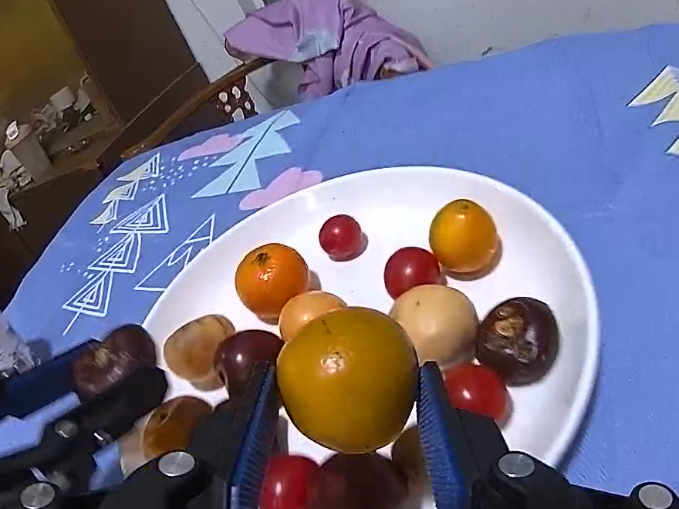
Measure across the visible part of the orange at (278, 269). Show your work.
Physical span ≈ 4.3 cm
Edges: (245, 304), (296, 251)
Span in the image = sqrt((296 - 245)^2 + (304 - 251)^2) = 74 px
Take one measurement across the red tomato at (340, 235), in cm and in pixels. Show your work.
Physical span ≈ 2.9 cm
Edges: (331, 217), (352, 258)
Span in the image = sqrt((352 - 331)^2 + (258 - 217)^2) = 46 px
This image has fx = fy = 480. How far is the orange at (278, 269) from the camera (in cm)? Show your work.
Distance = focal length * physical span / span in the image = 480 * 4.3 / 74 = 27.9 cm
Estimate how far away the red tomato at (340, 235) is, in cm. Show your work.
Distance = focal length * physical span / span in the image = 480 * 2.9 / 46 = 30.3 cm
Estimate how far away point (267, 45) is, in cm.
102.9
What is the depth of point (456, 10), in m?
1.126
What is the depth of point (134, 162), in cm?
63.8
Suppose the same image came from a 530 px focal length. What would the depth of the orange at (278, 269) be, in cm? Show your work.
Distance = focal length * physical span / span in the image = 530 * 4.3 / 74 = 30.8 cm
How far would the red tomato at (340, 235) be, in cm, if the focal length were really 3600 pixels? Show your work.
Distance = focal length * physical span / span in the image = 3600 * 2.9 / 46 = 227.0 cm
